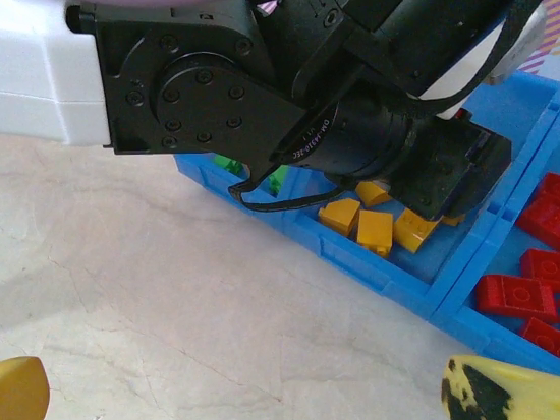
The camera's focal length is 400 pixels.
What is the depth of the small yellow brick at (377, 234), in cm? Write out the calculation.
Actual size ~ 3.2 cm
Edge pixels: (357, 232), (392, 236)
Size in pixels = sqrt((392 - 357)**2 + (236 - 232)**2) = 35 px
Depth = focal length * actual size / size in pixels = 400 * 3.2 / 35 = 36.6 cm
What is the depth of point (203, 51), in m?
0.138
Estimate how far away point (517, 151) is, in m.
0.402
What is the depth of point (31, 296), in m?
0.426
